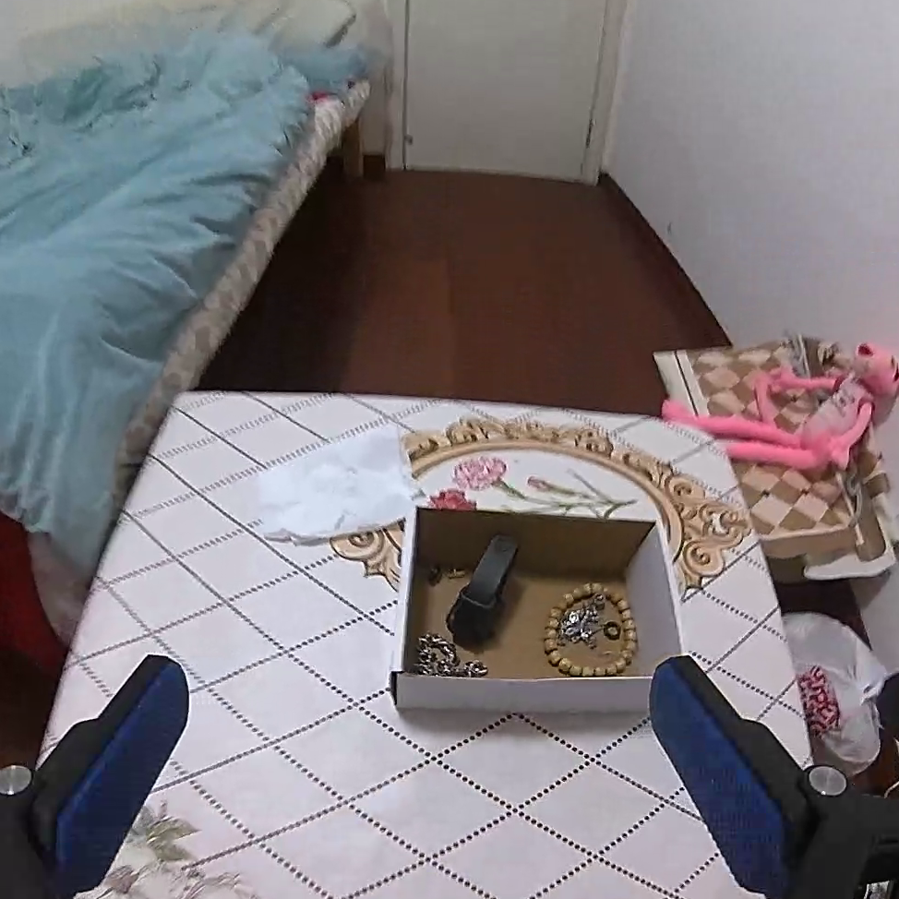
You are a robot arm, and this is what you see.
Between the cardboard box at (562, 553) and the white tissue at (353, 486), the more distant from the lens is the white tissue.
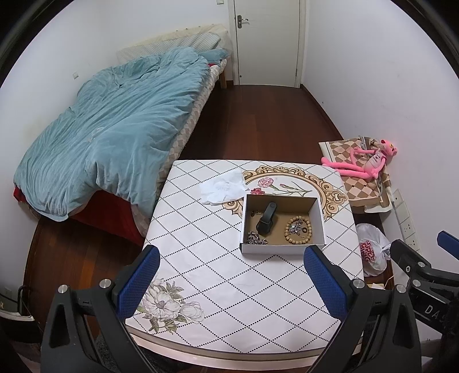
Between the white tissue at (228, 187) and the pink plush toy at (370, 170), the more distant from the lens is the pink plush toy.
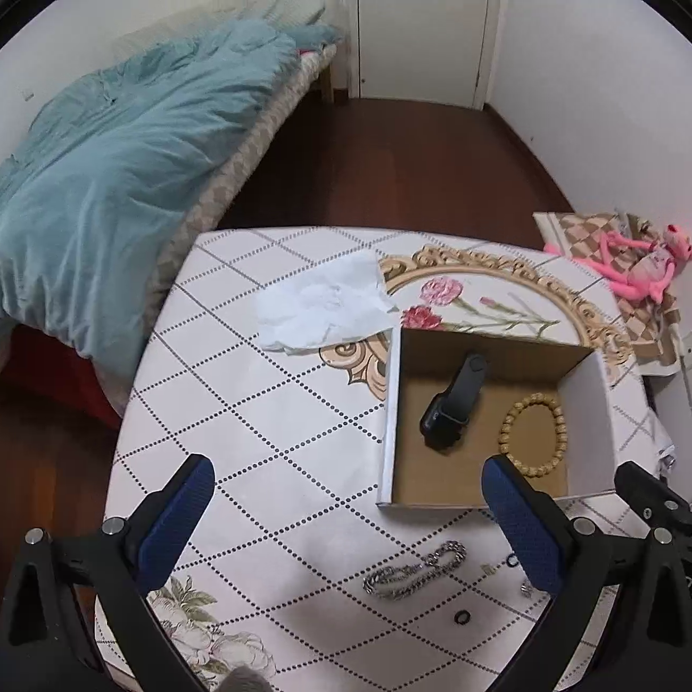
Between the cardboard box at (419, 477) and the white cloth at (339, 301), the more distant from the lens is the white cloth.
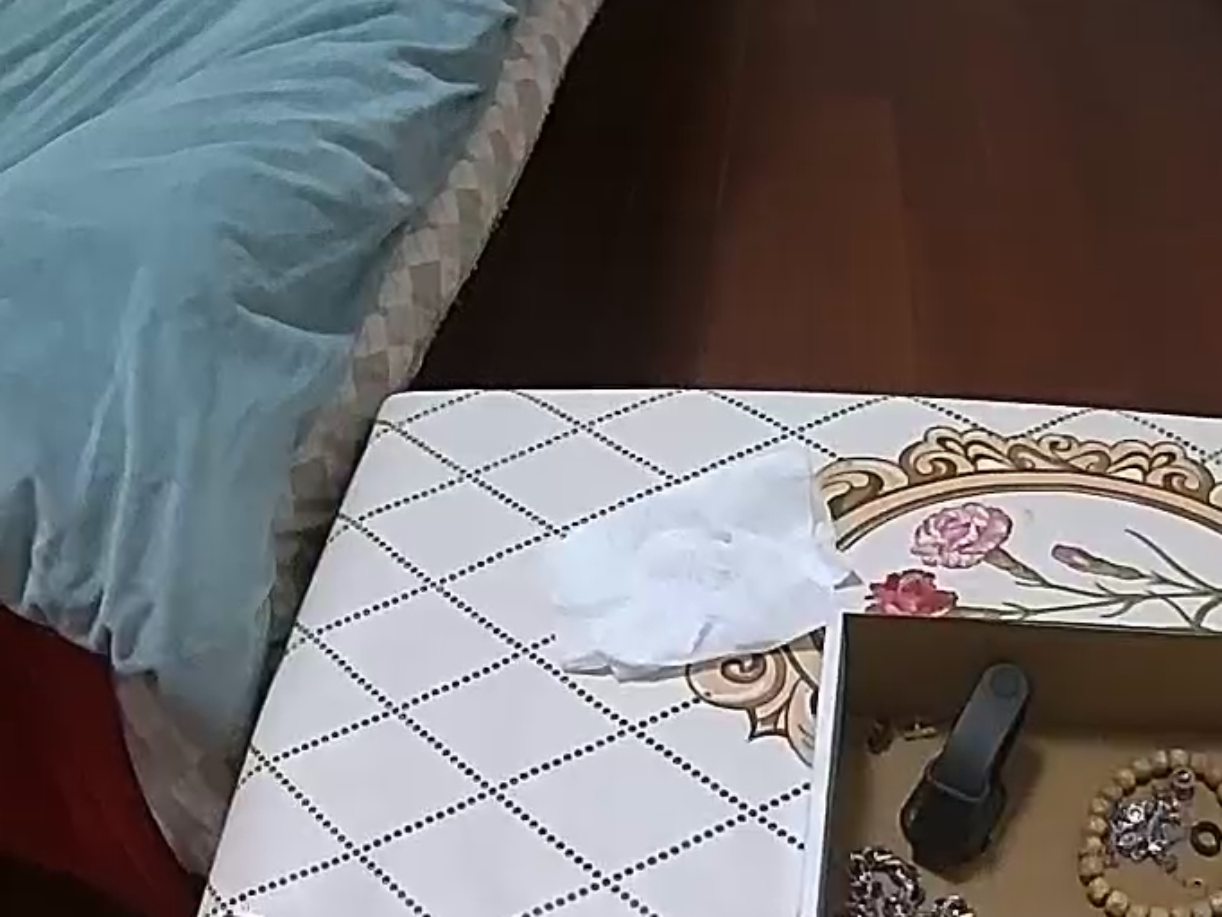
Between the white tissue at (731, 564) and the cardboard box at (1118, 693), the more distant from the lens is the white tissue.
